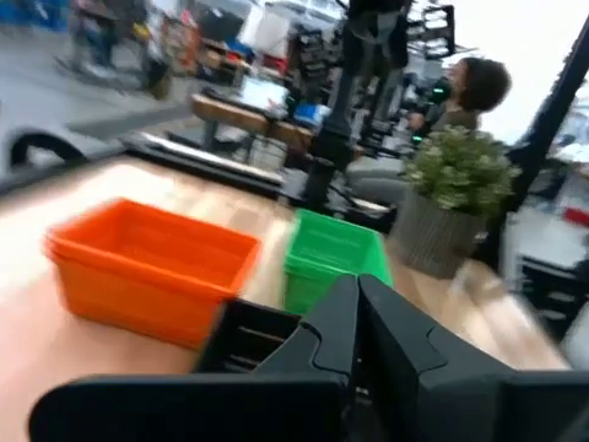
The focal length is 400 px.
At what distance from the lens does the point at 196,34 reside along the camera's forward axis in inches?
196.22

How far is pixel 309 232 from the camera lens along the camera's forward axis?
1.748 feet

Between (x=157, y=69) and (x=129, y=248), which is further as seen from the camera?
(x=157, y=69)

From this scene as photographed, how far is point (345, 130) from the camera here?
2.291ft

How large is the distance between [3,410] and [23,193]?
34.7 cm

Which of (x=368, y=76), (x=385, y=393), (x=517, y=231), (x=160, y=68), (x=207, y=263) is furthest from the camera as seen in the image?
(x=160, y=68)

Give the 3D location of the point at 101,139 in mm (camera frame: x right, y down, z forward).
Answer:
(-1627, -690, 3484)

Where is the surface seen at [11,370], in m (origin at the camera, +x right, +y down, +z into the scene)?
(-0.196, 0.104, 0.289)

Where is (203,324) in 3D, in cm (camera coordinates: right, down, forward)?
(-7.5, 8.6, 33.5)

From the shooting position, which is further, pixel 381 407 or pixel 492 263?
pixel 492 263

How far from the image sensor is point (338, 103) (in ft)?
2.213

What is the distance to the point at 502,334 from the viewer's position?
0.519 metres

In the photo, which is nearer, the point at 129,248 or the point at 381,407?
the point at 381,407

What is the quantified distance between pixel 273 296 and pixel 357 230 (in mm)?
143

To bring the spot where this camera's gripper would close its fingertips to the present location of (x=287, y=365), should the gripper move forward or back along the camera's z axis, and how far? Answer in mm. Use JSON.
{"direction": "back", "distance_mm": 50}

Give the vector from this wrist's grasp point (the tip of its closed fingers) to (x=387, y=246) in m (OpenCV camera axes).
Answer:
(0.150, 0.026, 0.604)

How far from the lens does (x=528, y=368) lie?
45.2cm

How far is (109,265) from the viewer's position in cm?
32.0

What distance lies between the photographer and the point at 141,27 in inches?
198.73

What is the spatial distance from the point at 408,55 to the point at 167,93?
5362mm

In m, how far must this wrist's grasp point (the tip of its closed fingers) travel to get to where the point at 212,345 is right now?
0.206

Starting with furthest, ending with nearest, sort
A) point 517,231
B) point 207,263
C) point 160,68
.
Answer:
point 160,68, point 517,231, point 207,263

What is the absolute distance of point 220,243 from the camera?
42.4 centimetres

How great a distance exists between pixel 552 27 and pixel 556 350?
14.851ft

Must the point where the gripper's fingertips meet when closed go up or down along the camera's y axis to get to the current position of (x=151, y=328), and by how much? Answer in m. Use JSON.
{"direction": "down", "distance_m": 0.072}

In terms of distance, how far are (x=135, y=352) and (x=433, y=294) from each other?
42.2cm

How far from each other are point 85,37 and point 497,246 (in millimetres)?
5871
